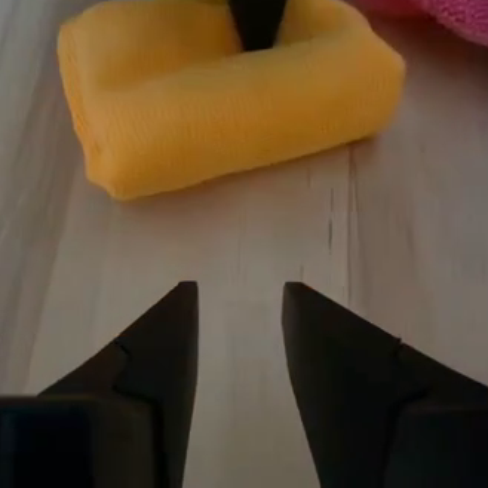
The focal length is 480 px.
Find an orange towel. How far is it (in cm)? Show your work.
Position in the image: (196, 110)
Edge pixels: (72, 114), (373, 34)
Apparent size = √((373 - 72)² + (114 - 34)²) = 311 px
True size ≈ 10.9 cm
Depth = focal length · true size / apparent size = 480 · 10.9 / 311 = 16.8 cm
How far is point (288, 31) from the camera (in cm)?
17.8
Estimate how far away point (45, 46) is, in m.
0.22
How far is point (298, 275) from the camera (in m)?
0.17
